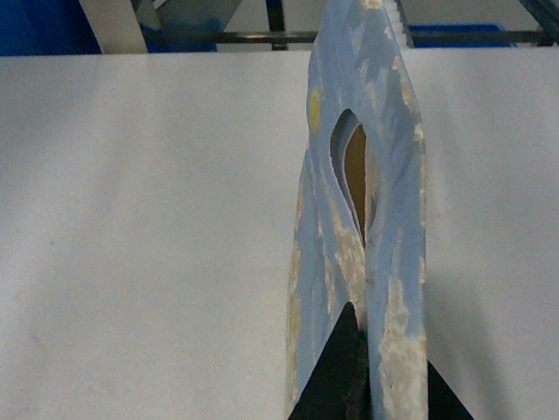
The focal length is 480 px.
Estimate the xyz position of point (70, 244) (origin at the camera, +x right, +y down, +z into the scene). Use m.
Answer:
(-0.114, 0.019, 0.274)

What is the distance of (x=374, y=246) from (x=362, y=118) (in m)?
0.03

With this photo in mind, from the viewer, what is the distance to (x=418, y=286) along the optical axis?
0.07 metres

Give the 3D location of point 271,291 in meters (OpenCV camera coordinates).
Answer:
(-0.004, 0.041, 0.241)

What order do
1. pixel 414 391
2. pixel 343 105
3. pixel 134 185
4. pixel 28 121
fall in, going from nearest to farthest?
pixel 414 391 → pixel 343 105 → pixel 134 185 → pixel 28 121

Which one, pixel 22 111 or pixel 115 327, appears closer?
pixel 115 327

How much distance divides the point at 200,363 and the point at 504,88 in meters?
0.26

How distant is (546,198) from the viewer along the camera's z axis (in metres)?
0.26

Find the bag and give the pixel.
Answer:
[361,212]

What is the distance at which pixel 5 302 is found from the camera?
0.26m

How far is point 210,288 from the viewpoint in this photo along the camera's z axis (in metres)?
0.25

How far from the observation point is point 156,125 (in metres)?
0.33

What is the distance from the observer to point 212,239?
10.45 inches

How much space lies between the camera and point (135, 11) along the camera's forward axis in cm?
35.5

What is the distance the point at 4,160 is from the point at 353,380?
1.043 feet

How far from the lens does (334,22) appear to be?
11.4 centimetres

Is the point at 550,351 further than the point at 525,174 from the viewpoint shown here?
No

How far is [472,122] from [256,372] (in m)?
0.20
